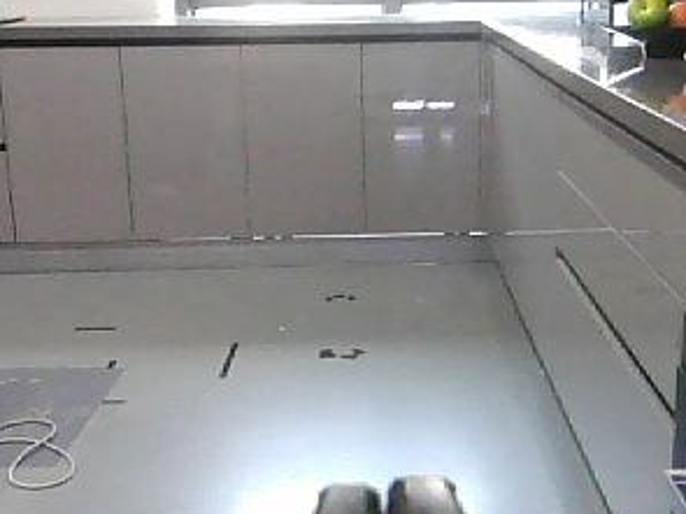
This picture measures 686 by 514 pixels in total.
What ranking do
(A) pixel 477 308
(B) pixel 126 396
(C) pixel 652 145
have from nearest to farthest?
1. (C) pixel 652 145
2. (B) pixel 126 396
3. (A) pixel 477 308

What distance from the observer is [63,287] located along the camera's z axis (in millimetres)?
3821

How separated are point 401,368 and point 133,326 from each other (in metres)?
0.887

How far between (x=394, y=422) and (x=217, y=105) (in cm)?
163.6

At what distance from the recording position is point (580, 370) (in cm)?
227.5

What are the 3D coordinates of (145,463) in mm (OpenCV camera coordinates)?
(-417, 438, 2444)

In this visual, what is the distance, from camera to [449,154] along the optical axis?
391.0 cm

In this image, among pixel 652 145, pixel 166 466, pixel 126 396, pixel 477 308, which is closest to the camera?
pixel 652 145

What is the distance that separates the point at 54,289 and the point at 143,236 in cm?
37.4

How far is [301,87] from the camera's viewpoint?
12.661 feet

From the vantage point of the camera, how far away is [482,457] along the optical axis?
7.892 feet

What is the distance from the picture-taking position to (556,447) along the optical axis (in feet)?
7.995

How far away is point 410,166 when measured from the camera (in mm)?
3922

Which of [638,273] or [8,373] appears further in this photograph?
[8,373]

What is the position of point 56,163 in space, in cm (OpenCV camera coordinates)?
(-97.0, -31.5, 394.9)

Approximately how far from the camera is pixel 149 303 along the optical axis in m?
3.607

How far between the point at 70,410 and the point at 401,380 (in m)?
0.802

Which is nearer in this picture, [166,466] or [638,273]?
[638,273]

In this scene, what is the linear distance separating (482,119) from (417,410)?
148.6 centimetres

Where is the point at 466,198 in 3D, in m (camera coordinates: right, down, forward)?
(0.424, -0.200, 3.949)

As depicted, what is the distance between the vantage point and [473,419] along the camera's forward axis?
261.0cm

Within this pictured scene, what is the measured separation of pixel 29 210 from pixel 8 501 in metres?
1.869

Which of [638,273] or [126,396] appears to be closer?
[638,273]
